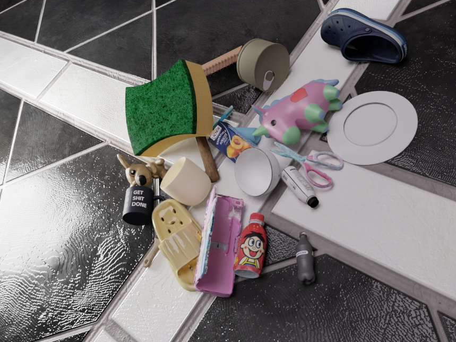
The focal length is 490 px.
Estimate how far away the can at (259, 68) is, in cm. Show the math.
Opposite edges: (236, 65), (290, 65)
True size ≈ 14.4 cm
Apparent size = 290 - 236 = 54 px
Distance = focal length · true size / apparent size = 490 · 14.4 / 54 = 130.7 cm
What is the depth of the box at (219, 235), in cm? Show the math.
Opposite edges: (227, 196), (212, 295)
True size ≈ 21.5 cm
Apparent size = √((227 - 212)² + (295 - 196)²) = 100 px
Distance = focal length · true size / apparent size = 490 · 21.5 / 100 = 105.3 cm
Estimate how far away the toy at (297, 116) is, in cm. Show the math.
Opposite edges: (253, 134), (340, 100)
True size ≈ 22.6 cm
Apparent size = √((340 - 253)² + (134 - 100)²) = 93 px
Distance = focal length · true size / apparent size = 490 · 22.6 / 93 = 119.1 cm
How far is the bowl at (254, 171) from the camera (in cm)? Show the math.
Opposite edges: (256, 147), (256, 196)
True size ≈ 11.4 cm
Apparent size = 196 - 147 = 49 px
Distance = focal length · true size / apparent size = 490 · 11.4 / 49 = 114.0 cm
